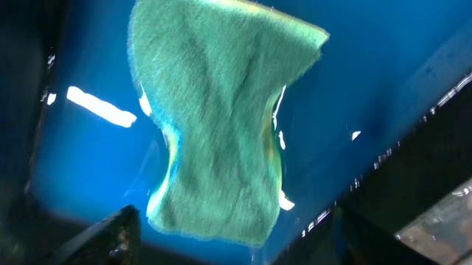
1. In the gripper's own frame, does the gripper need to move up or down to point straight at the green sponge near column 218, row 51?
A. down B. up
B. up
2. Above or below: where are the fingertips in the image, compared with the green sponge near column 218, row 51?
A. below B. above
A. below
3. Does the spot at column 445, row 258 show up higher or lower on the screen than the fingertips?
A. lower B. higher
A. lower
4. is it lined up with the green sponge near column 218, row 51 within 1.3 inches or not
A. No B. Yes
A. No
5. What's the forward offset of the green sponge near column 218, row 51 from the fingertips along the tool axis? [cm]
1.4 centimeters
